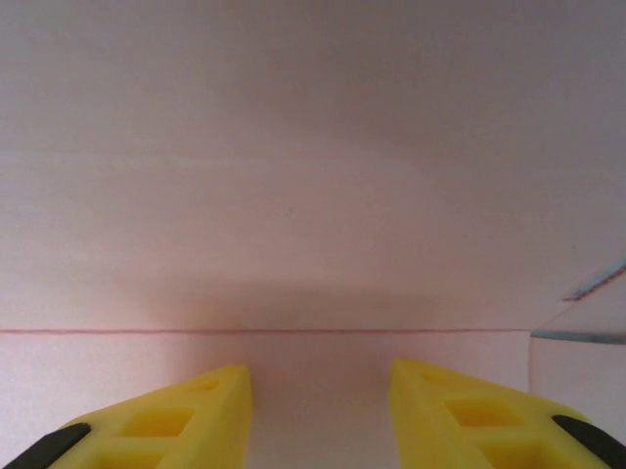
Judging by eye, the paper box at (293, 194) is six centimetres from the camera.
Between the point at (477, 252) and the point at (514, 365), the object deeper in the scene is the point at (514, 365).
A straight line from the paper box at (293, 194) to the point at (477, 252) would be four centimetres long.
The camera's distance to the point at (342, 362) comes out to ten centimetres.
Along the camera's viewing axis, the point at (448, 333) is ten centimetres out.
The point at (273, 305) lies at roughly nine centimetres from the camera.
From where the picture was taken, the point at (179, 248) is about seven centimetres away.
